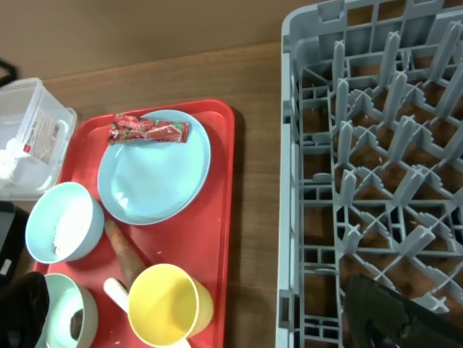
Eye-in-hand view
Tell me which way, left or right, the TCP should go for the pale blue bowl @ column 68, row 193.
Answer:
Left.
How far does the TCP still need to travel forward to reach the level of the pale blue bowl @ column 68, row 193? Roughly is fine.
Answer:
13 inches.
